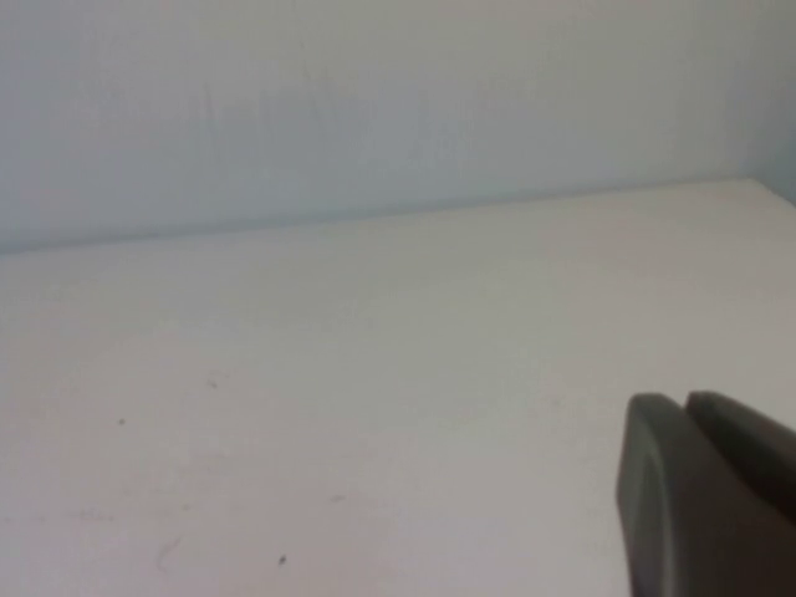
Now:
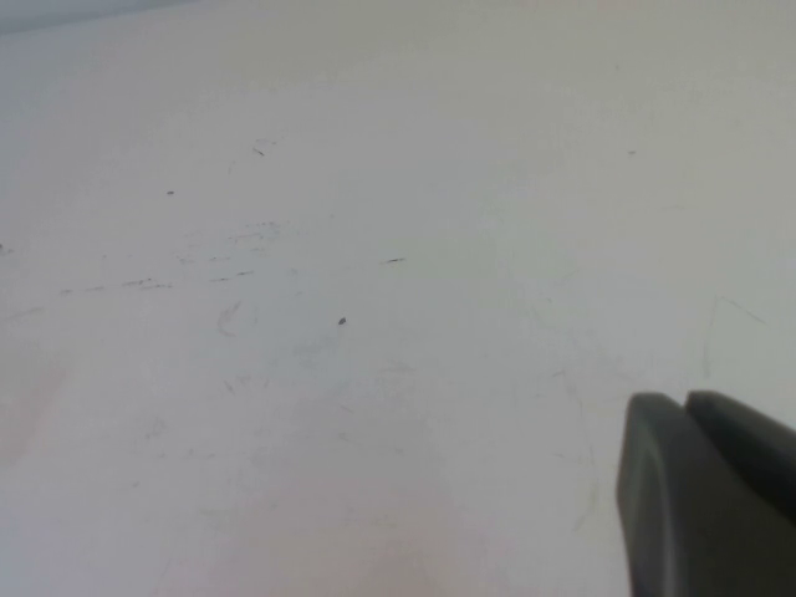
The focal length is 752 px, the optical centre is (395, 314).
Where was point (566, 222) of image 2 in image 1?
[496, 469]
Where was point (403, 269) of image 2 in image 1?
[341, 513]
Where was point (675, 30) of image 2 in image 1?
[590, 292]
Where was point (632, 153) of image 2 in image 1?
[554, 405]
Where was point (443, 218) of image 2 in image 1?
[381, 461]
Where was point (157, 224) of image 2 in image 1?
[101, 458]
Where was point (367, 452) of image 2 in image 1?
out of view
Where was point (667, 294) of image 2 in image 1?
[589, 548]
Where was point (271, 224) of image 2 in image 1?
[215, 462]
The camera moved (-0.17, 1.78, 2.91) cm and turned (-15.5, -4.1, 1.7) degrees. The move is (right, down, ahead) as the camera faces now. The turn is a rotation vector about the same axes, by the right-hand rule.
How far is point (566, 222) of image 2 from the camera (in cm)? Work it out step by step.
Match in image 1: (496, 469)
Lens distortion: small
Corrected for the turn = (496, 469) rotated by (15.5, 4.1, -1.7) degrees = (551, 260)
Shift in y = 260 − 222 = 38 px
Pixels from centre = 260 − 314 = -54 px
Depth = (focal length × move down − pixels from centre × move ahead) / shift = (752 × 1.78 − (-54) × 2.91) / 38 = (1338.56 − (-157.14)) / 38 = 1495.7 / 38 = 39.4 cm
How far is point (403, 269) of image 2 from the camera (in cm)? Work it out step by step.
Match in image 1: (341, 513)
Lens distortion: small
Corrected for the turn = (341, 513) rotated by (15.5, 4.1, -1.7) degrees = (399, 305)
Shift in y = 305 − 269 = 36 px
Pixels from centre = 305 − 314 = -9 px
Depth = (focal length × move down − pixels from centre × move ahead) / shift = (752 × 1.78 − (-9) × 2.91) / 36 = (1338.56 − (-26.19)) / 36 = 1364.75 / 36 = 37.9 cm
